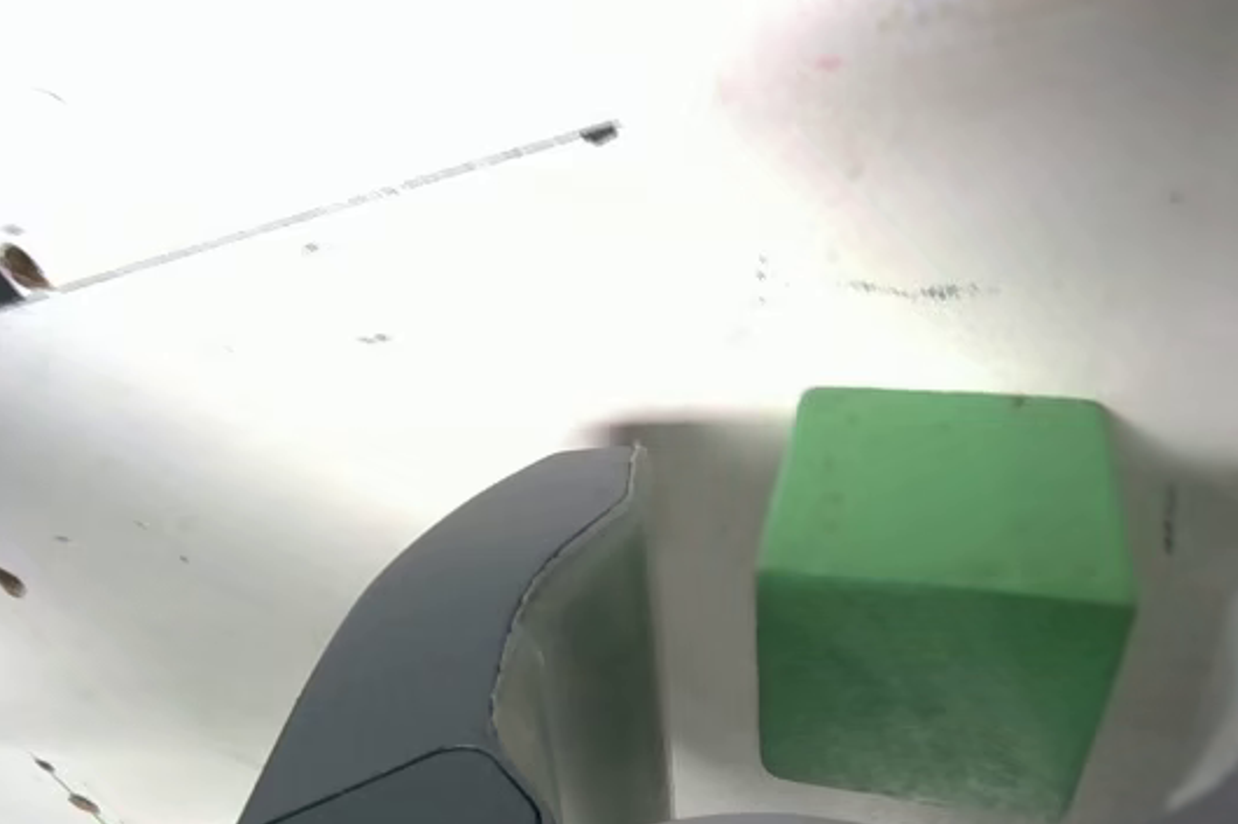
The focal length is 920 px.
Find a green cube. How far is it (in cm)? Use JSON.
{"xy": [944, 584], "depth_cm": 10.0}
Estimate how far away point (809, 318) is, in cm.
12.5
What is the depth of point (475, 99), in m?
0.118
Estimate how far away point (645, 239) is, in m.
0.124
